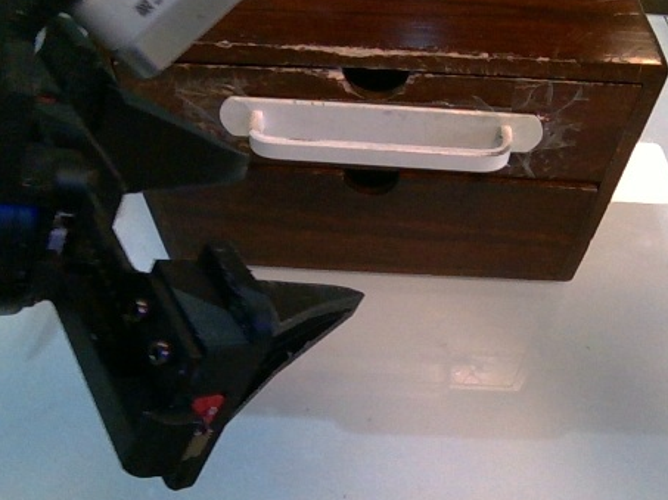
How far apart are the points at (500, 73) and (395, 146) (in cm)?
8.0
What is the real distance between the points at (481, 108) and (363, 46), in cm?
8.5
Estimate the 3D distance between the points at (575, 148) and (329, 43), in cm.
17.7
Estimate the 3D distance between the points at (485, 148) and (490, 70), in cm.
4.7
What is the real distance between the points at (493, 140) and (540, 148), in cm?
4.7
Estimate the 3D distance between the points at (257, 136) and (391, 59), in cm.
9.7
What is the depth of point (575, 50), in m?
0.35
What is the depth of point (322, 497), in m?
0.40
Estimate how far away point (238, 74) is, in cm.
36.3
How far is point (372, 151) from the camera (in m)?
0.38
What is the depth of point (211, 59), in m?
0.36
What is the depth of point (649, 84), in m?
0.36
